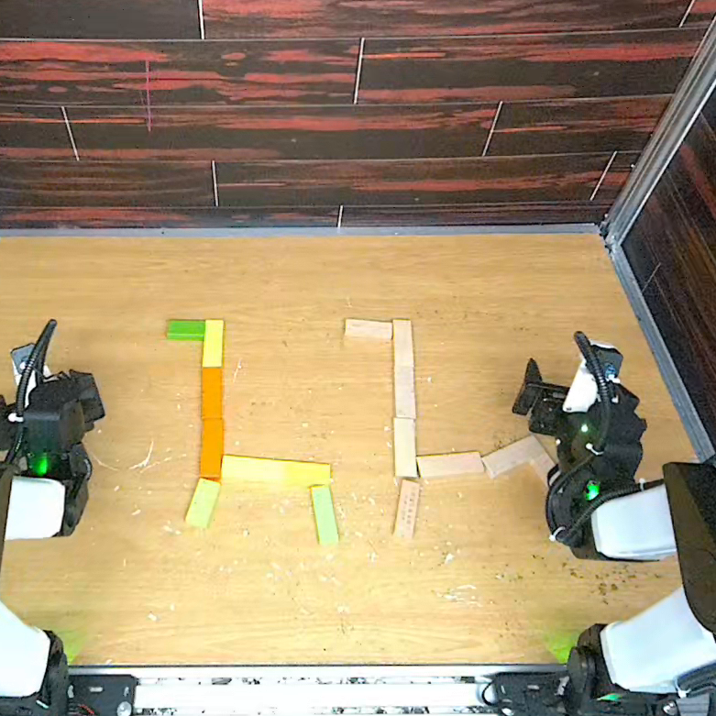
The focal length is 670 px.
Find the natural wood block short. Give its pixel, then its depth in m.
(455, 464), 0.935 m
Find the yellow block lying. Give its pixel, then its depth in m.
(236, 471), 0.924 m
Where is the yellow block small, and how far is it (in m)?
(299, 476), 0.928 m
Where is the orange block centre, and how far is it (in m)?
(212, 431), 0.962 m
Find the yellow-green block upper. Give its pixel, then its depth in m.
(214, 335), 1.054 m
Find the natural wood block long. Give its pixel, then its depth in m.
(404, 409), 0.978 m
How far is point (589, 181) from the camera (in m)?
1.164
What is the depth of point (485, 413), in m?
0.988
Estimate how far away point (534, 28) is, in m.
0.946
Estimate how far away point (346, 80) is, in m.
0.992
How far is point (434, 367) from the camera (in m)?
1.038
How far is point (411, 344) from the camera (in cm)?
105.0
